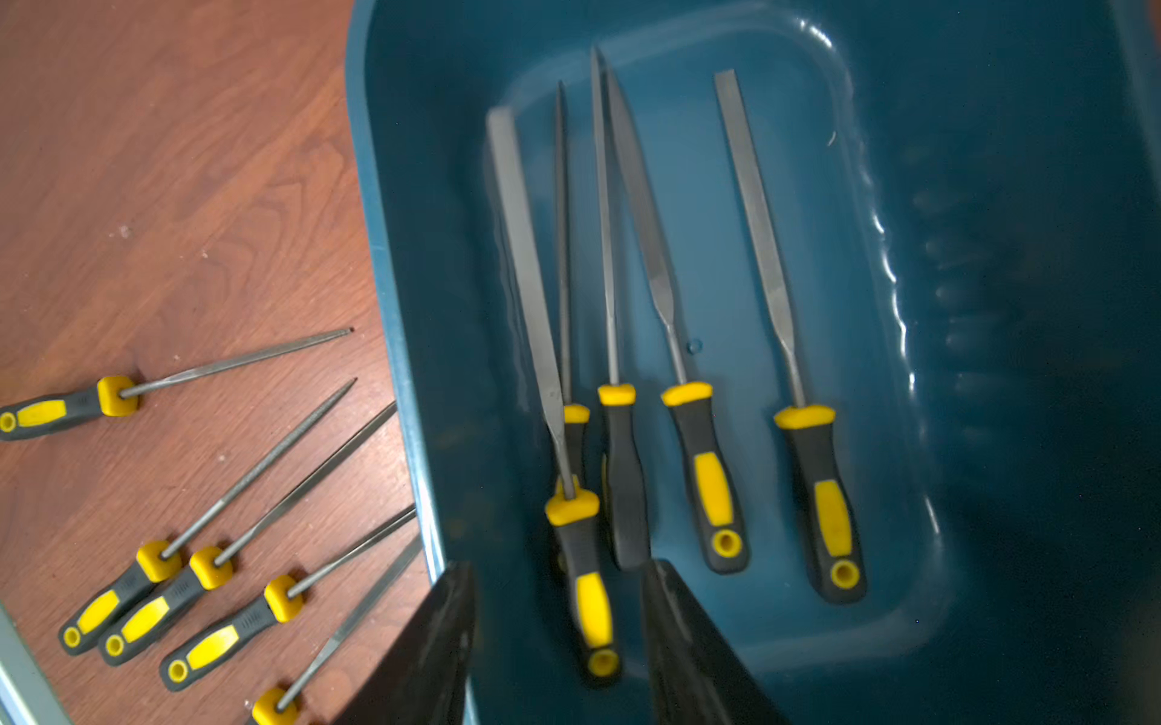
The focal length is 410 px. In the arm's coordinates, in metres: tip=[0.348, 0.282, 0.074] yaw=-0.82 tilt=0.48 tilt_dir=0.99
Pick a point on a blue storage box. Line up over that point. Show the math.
Blue storage box: pixel (953, 127)
Going straight down, the gripper lands at: (584, 522)
Offset right in the image ≈ 0.102 m
Offset up in the image ≈ 0.111 m
Image right, in the arm's axes = (cos(yaw), sin(yaw)) = (cos(-0.82), sin(-0.82)) = (0.682, -0.731)
Image up, in the arm's axes = (-sin(yaw), cos(yaw)) = (0.731, 0.682)
Move = offset right * image right + offset up * image up = 0.102 * (0.682, -0.731) + 0.111 * (0.731, 0.682) = (0.151, 0.001) m
New position = tip + move = (0.348, 0.282) + (0.151, 0.001) = (0.499, 0.283) m
Distance to move = sqrt(0.151^2 + 0.001^2) = 0.151 m
Already lined up (within 0.02 m)? 0.151 >= 0.02, so no
